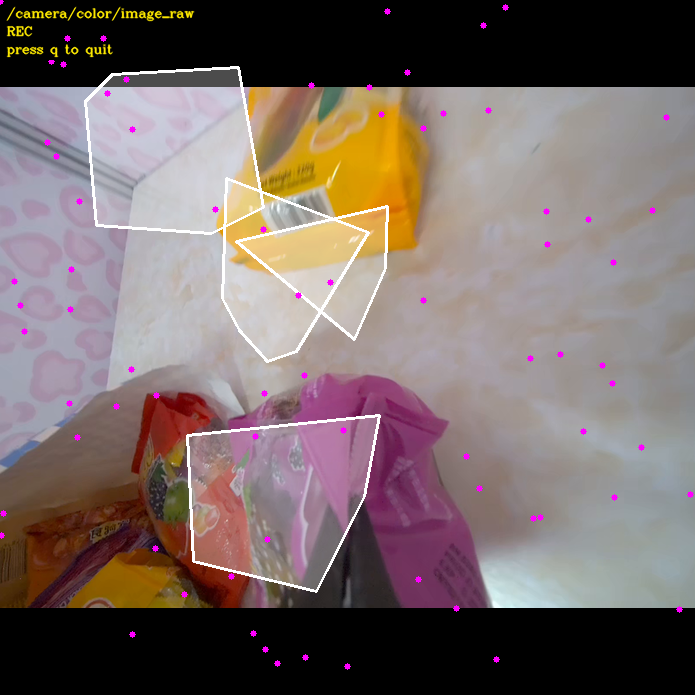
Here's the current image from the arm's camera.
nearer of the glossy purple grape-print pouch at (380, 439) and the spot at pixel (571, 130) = the glossy purple grape-print pouch at (380, 439)
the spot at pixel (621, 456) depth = 137 mm
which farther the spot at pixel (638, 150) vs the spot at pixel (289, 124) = the spot at pixel (289, 124)
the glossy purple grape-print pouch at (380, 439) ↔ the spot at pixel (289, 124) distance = 194 mm
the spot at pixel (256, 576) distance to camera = 139 mm
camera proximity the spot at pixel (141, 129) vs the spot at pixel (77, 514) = the spot at pixel (77, 514)
